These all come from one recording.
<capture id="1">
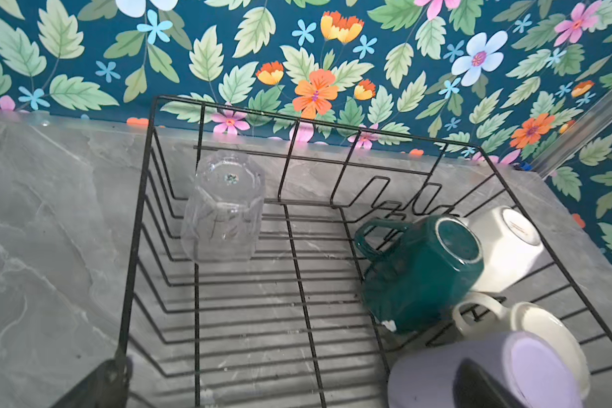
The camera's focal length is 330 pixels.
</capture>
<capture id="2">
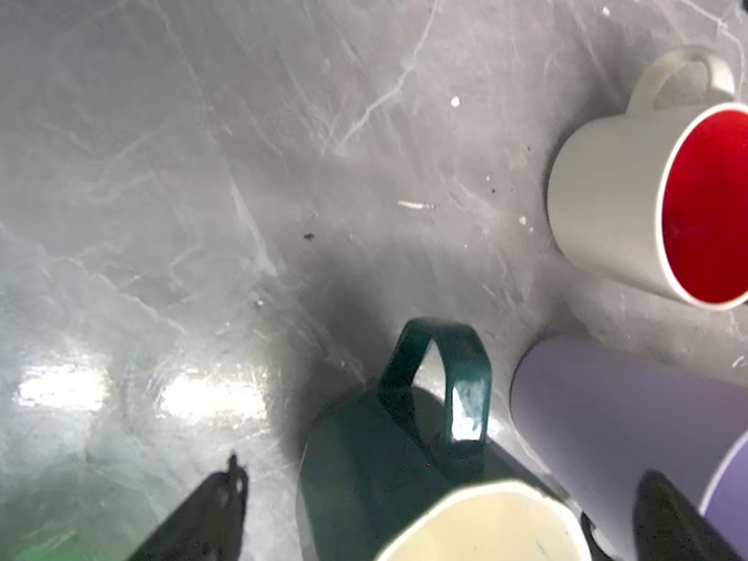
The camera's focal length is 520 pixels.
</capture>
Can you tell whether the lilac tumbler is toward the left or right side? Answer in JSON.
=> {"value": "right"}
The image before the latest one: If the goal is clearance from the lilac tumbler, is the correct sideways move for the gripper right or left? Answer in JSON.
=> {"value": "left"}
